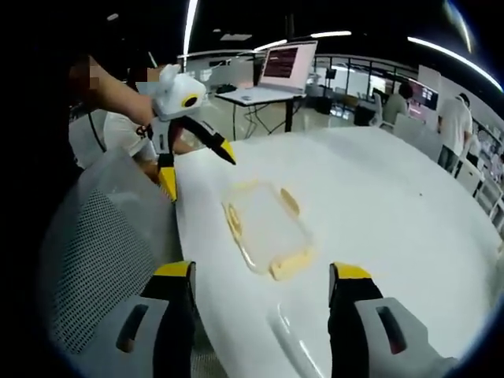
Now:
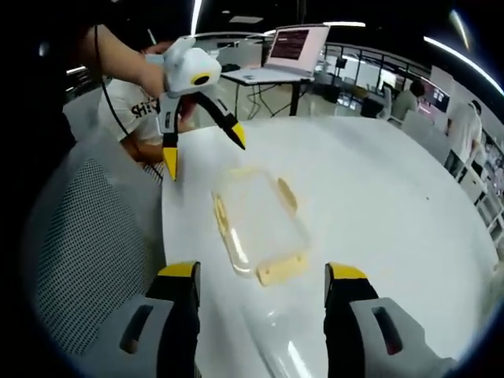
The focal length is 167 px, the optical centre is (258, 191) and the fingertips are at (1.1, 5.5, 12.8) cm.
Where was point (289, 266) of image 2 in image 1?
[298, 261]
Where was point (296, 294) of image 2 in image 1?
[306, 285]
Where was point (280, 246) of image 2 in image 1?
[288, 246]
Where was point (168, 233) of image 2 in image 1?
[185, 240]
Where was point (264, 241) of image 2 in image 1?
[273, 242]
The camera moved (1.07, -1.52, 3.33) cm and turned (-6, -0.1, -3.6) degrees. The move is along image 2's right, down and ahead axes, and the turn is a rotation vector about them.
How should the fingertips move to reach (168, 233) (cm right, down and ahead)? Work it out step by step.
In image 1: (185, 240)
Lens distortion: too large to triangulate
Depth by eye ≈ 21.3 cm
Right of the camera ≈ -13.1 cm
Down from the camera ≈ 6.1 cm
From the fingertips = (right, down, depth) - fingertips = (-13.1, 6.1, 21.3) - (1.1, 5.5, 12.8) = (-14.2, 0.6, 8.5) cm
Between the fingers? no
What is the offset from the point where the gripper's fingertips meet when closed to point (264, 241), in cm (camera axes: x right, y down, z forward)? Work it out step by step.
In image 1: (273, 242)
Lens distortion: small
Without the rotation = (273, 242) rotated by (6, 0.1, 3.6) degrees = (270, 224)
Shift in y = 224 - 241 = -17 px
Pixels from centre = 224 - 191 = 33 px
Depth = (focal length × move down - pixels from centre × move ahead) / shift = (167 × (-1.52) - 33 × 3.33) / (-17) = (-253.84 - 109.89) / (-17) = -363.73 / (-17) = 21.4 cm
Right of the camera ≈ 0.7 cm
Down from the camera ≈ 6.6 cm
From the fingertips = (right, down, depth) - fingertips = (0.7, 6.6, 21.4) - (1.1, 5.5, 12.8) = (-0.4, 1.1, 8.6) cm
Between the fingers? no
